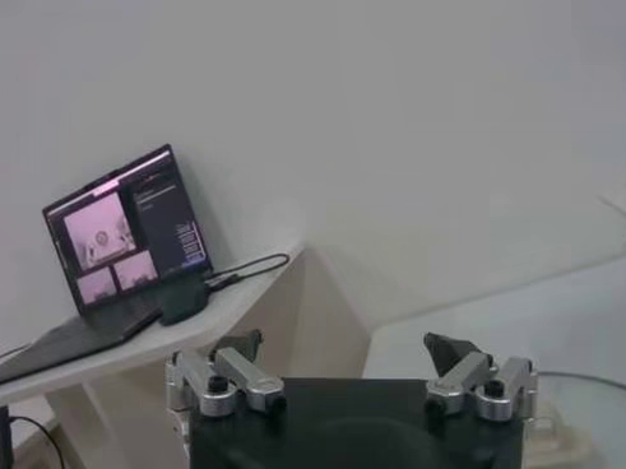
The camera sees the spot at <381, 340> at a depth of 71 cm.
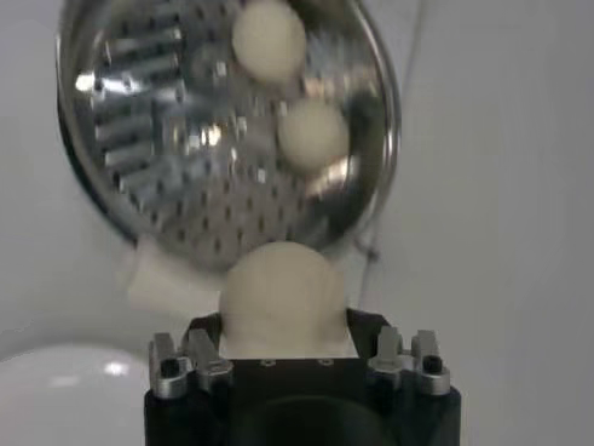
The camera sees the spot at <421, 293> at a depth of 55 cm.
